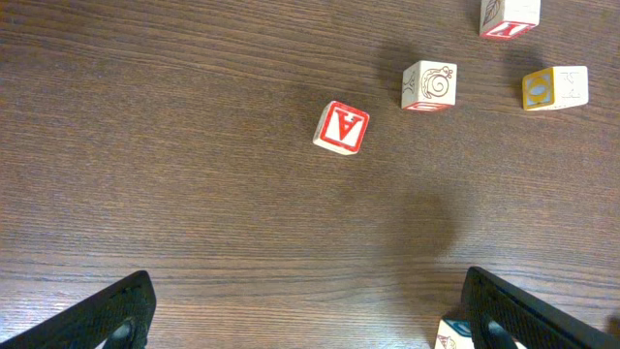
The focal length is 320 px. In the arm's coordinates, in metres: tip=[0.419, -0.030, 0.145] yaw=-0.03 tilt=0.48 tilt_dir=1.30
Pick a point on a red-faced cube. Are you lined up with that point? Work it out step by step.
Red-faced cube: at (343, 124)
Where the gripper would land: (283, 219)
Offset right in the image ~ 0.040 m
Offset up in the image ~ 0.071 m
Image right, in the arm's axes = (cos(yaw), sin(yaw)) = (cos(-0.03), sin(-0.03)) = (1.000, -0.030)
Image up, in the arm's axes = (-sin(yaw), cos(yaw)) = (0.030, 1.000)
Move = offset right * image right + offset up * image up = 0.040 * (1.000, -0.030) + 0.071 * (0.030, 1.000) = (0.042, 0.070) m
Goal = tip + move = (0.419, -0.030) + (0.042, 0.070) = (0.461, 0.040) m
Length of the move = sqrt(0.042**2 + 0.070**2) = 0.082 m
Lined up (within 0.02 m)? 0.082 >= 0.02, so no
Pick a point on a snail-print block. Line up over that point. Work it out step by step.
Snail-print block: at (429, 78)
Where the gripper would land: (283, 219)
Offset right in the image ~ 0.105 m
Offset up in the image ~ 0.109 m
Image right, in the arm's axes = (cos(yaw), sin(yaw)) = (cos(-0.03), sin(-0.03)) = (1.000, -0.030)
Image up, in the arm's axes = (-sin(yaw), cos(yaw)) = (0.030, 1.000)
Move = offset right * image right + offset up * image up = 0.105 * (1.000, -0.030) + 0.109 * (0.030, 1.000) = (0.108, 0.106) m
Goal = tip + move = (0.419, -0.030) + (0.108, 0.106) = (0.527, 0.076) m
Length of the move = sqrt(0.108**2 + 0.106**2) = 0.151 m
Lined up already (within 0.02 m)? 0.151 >= 0.02, so no
